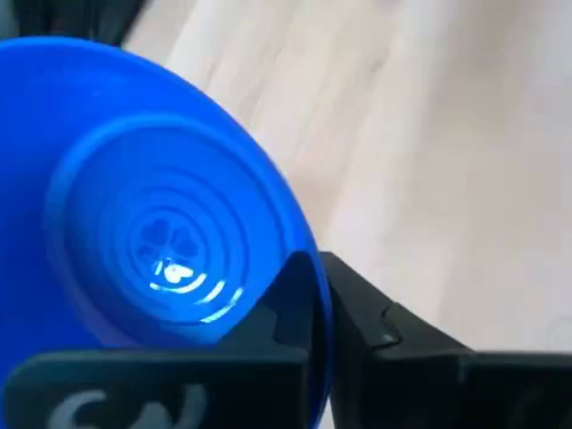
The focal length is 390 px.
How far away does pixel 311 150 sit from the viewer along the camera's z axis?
0.343 metres

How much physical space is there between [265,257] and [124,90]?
0.220 feet

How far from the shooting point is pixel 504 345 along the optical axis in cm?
29.3

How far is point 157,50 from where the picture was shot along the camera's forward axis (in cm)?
37.6

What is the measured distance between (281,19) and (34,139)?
327 mm

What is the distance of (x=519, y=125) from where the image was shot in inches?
13.89

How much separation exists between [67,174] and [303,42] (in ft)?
1.004

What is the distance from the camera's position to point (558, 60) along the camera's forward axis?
1.230 ft

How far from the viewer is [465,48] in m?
0.379

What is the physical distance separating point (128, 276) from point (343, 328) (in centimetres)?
9.4

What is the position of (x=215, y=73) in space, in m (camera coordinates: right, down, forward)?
(-0.068, -0.135, 0.368)

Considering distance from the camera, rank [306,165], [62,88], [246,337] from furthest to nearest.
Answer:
[306,165]
[62,88]
[246,337]

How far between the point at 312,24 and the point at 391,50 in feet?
0.272

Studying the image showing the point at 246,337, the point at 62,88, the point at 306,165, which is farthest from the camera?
the point at 306,165

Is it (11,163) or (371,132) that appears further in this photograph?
(371,132)

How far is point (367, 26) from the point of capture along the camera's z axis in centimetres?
38.7

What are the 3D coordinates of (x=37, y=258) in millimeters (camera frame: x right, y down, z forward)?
(-91, 16, 140)

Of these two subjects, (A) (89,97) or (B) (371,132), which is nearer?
(A) (89,97)

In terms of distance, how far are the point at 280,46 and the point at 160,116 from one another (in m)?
0.293

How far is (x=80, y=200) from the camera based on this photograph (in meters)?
0.137

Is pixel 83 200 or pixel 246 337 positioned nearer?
pixel 246 337

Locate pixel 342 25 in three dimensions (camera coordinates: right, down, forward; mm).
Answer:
(56, -189, 387)

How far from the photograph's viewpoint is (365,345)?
0.062 metres
